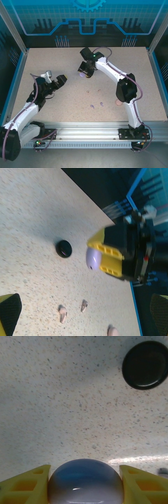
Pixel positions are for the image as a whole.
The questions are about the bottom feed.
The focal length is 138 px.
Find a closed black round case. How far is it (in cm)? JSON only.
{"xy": [147, 364], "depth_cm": 14.0}
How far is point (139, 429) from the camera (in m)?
0.184
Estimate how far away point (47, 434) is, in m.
0.262
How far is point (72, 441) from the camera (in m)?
0.242
